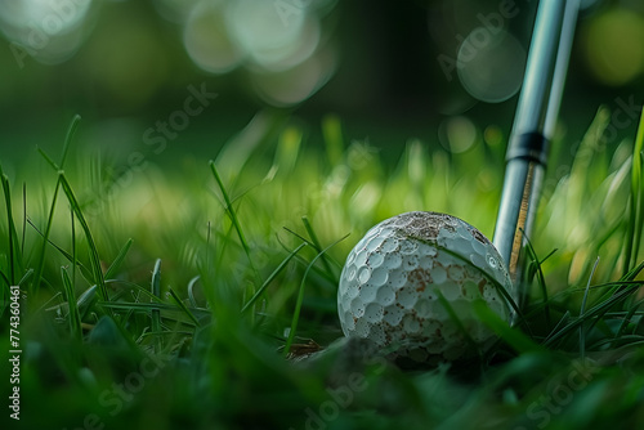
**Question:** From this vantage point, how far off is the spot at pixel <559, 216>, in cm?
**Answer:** 33.9

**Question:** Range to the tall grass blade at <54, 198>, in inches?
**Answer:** 10.9

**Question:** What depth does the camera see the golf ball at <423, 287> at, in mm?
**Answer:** 269

